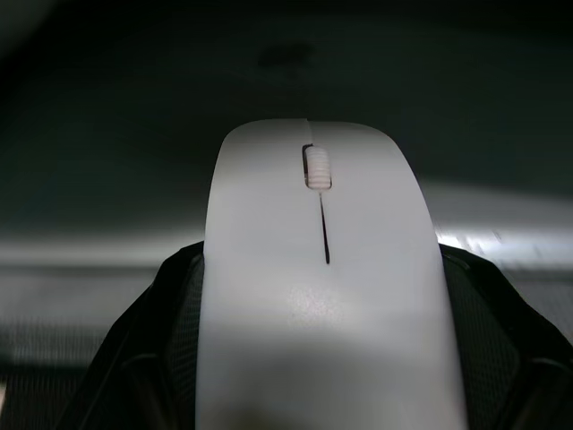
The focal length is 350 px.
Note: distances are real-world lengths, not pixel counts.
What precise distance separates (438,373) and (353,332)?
0.063ft

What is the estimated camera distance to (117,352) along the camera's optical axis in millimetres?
62

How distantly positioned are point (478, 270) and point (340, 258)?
0.03 m

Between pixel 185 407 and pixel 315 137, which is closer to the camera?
pixel 185 407

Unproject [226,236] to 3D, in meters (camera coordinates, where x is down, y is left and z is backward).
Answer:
(0.005, 0.014, -0.082)

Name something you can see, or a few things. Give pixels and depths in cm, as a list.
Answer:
- mouse [322, 287]: 7.6 cm

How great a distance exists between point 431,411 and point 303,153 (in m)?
0.07

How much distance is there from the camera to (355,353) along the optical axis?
0.230 feet

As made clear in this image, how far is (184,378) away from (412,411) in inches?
1.71

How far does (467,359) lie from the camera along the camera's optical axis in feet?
0.24

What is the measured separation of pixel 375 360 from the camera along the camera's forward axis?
70 millimetres

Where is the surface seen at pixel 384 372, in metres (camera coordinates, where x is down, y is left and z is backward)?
(0.031, -0.019, -0.069)

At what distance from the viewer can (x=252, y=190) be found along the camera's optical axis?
88 mm

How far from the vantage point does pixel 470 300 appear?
2.86 inches

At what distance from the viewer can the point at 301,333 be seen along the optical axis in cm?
7.1

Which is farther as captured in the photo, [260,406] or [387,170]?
[387,170]

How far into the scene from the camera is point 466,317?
0.243 feet
